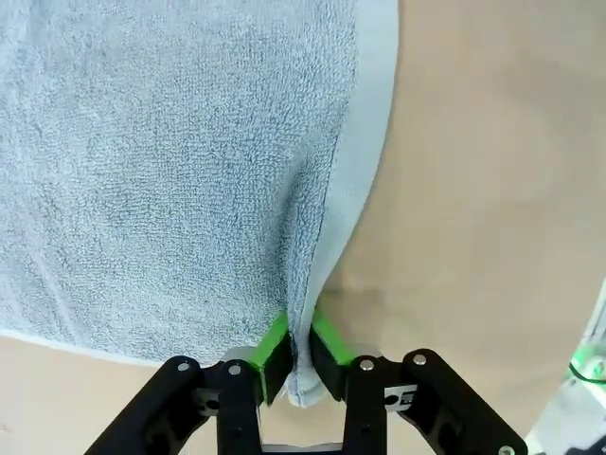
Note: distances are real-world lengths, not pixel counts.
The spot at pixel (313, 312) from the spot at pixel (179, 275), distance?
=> 61 mm.
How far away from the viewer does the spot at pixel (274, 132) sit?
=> 123 mm.
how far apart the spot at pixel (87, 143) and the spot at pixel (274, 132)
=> 82 mm.
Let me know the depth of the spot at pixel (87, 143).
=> 125 mm.
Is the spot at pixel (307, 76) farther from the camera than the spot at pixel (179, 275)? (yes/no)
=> No.
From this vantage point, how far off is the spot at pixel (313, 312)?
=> 138 mm.
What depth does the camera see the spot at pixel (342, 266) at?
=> 141 mm.
